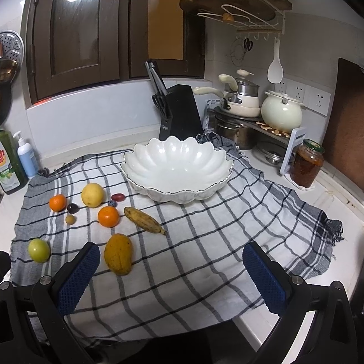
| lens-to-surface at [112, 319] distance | 18.2 centimeters |
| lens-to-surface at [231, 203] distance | 40.7 centimeters |
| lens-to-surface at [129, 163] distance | 44.8 centimeters |
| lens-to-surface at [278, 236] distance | 31.7 centimeters |
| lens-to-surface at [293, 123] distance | 47.6 centimeters |
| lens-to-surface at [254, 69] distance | 57.1 centimeters |
